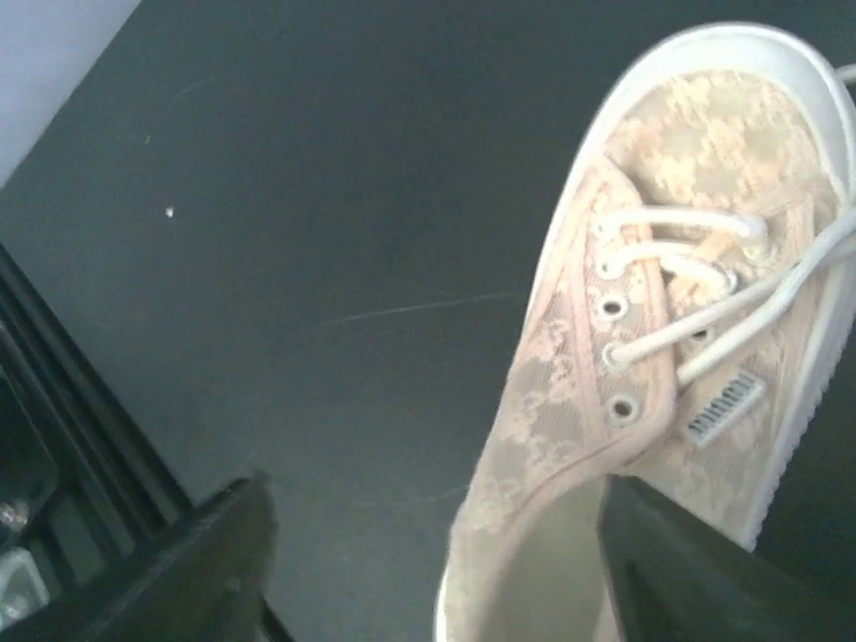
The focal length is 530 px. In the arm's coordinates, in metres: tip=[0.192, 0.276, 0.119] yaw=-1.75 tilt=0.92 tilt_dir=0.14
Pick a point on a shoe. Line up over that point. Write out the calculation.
Shoe: at (690, 310)
Spot straight below the gripper: (512, 518)
Gap right in the image ~ 0.054 m
Gap up in the image ~ 0.056 m
Image right, in the arm's axes = (cos(yaw), sin(yaw)) = (cos(-1.75), sin(-1.75)) = (-0.178, -0.984)
Image up, in the arm's axes = (-sin(yaw), cos(yaw)) = (0.984, -0.178)
Move = gap right * image right + gap up * image up = 0.054 * (-0.178, -0.984) + 0.056 * (0.984, -0.178) = (0.045, -0.063) m
Goal = tip + move = (0.192, 0.276) + (0.045, -0.063) = (0.237, 0.213) m
Length of the move = sqrt(0.045**2 + (-0.063)**2) = 0.077 m
Lined up before the move (within 0.02 m)? 0.077 >= 0.02, so no
